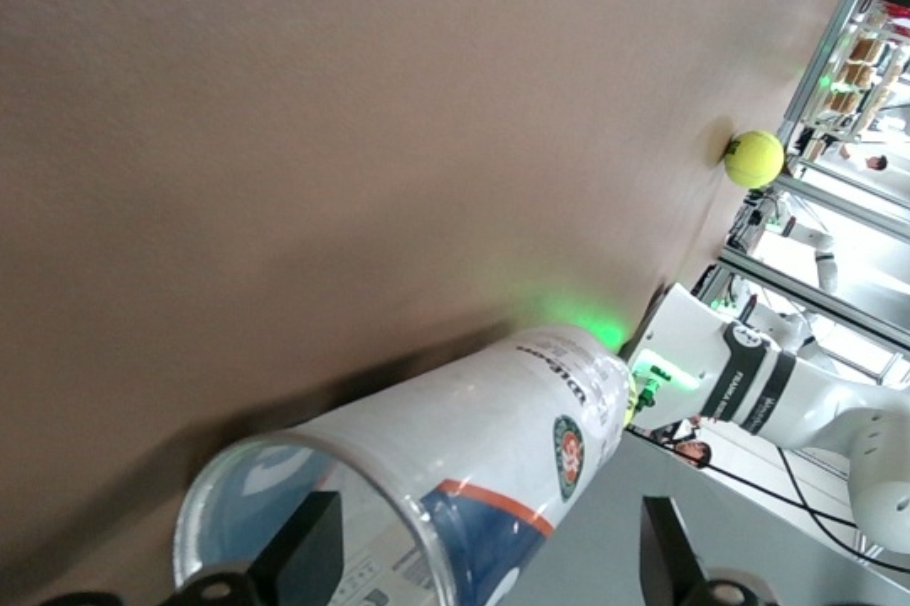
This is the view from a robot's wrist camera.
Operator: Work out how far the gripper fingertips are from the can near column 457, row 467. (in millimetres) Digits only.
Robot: 21
